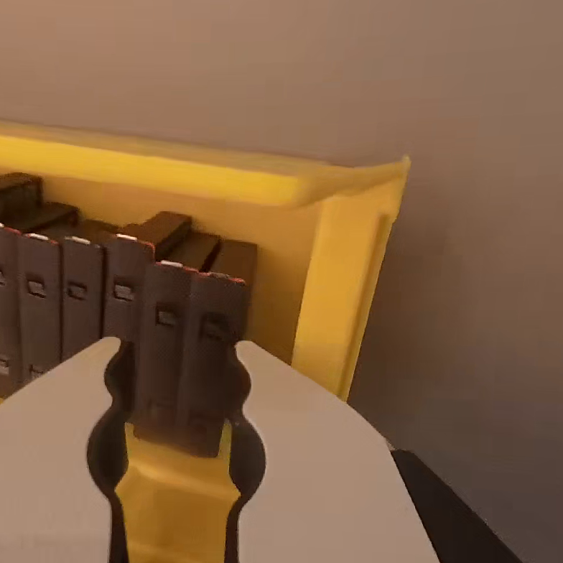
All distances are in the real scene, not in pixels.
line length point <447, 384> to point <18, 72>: 6.6 inches
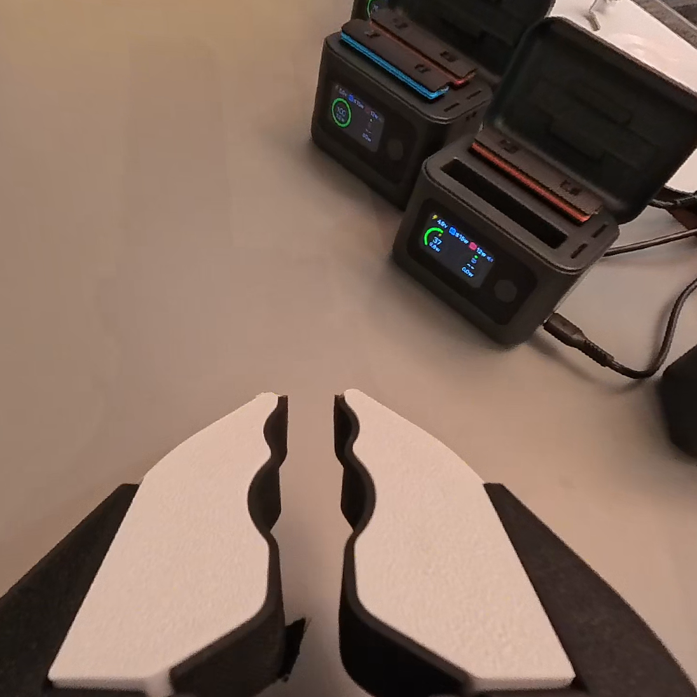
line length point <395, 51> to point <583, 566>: 9.4 inches
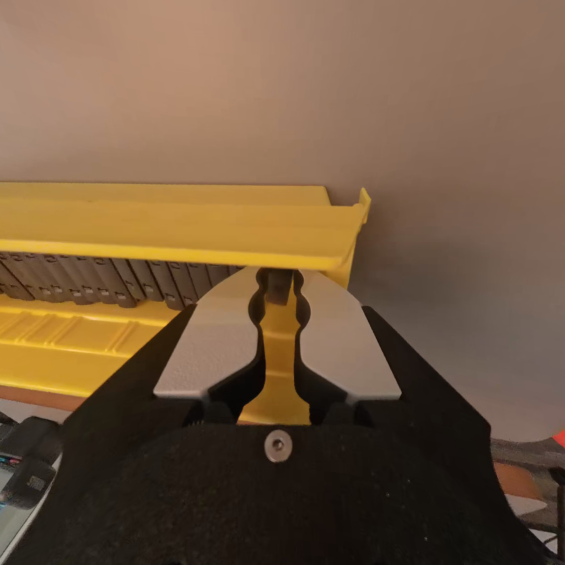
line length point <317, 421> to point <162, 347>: 3.5 inches
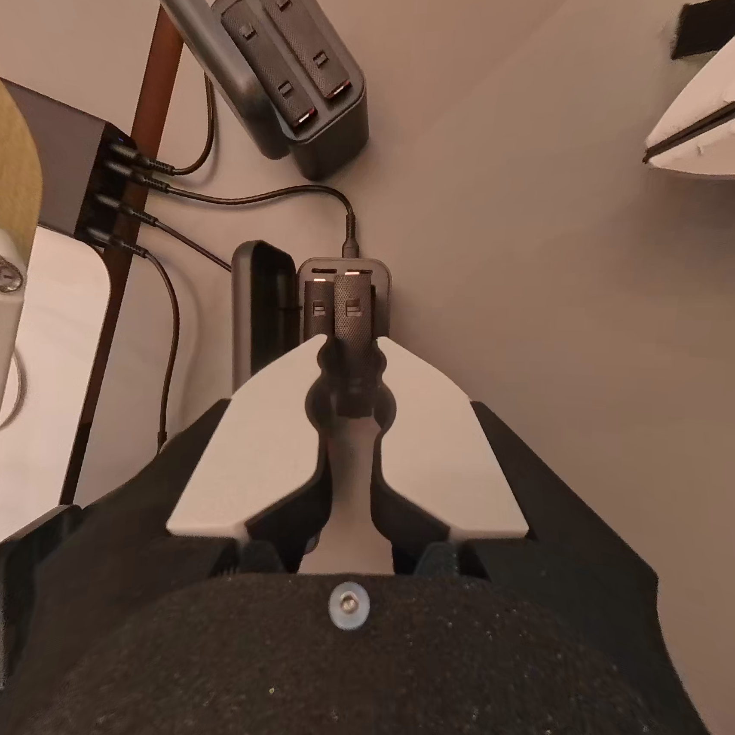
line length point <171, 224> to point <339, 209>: 4.3 inches
